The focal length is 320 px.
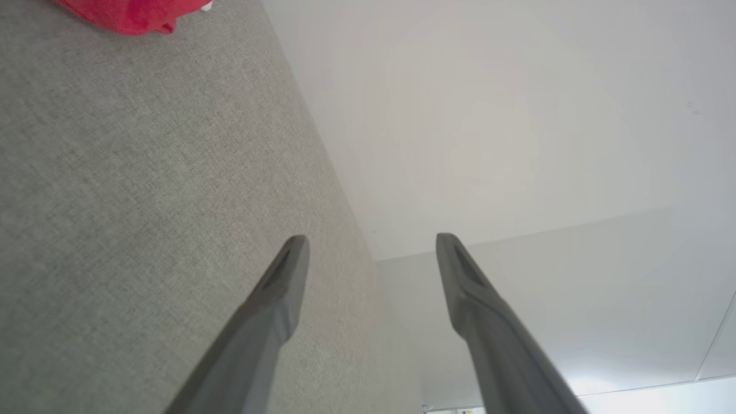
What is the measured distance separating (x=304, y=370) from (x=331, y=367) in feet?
0.144

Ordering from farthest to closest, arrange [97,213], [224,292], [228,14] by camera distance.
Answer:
[228,14] > [224,292] > [97,213]

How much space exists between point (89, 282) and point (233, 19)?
0.244 m

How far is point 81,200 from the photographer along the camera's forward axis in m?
0.133

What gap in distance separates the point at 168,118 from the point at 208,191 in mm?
47

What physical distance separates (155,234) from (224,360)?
12.7 cm

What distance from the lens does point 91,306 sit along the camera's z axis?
13.1 cm

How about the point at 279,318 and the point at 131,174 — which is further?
the point at 131,174

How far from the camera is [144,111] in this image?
0.543 ft

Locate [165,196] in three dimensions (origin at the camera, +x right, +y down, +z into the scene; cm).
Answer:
(-10.6, -0.6, 16.9)

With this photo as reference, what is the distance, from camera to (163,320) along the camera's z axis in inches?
6.21

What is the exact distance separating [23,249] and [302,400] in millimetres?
193

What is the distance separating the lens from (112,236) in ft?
0.468

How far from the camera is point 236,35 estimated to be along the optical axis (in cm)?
27.6

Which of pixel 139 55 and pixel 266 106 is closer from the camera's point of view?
pixel 139 55

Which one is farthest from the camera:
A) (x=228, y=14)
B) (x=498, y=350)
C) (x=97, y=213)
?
(x=228, y=14)

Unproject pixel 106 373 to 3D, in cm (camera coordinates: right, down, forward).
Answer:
(-10.7, 6.8, 13.3)

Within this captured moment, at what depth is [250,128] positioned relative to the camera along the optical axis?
258 millimetres

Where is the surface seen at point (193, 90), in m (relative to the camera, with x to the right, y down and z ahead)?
(-0.112, -0.075, 0.203)

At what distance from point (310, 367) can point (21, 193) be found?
0.691ft

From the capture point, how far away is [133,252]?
150mm

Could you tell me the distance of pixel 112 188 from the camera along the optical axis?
0.145 meters

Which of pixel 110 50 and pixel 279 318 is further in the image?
pixel 110 50
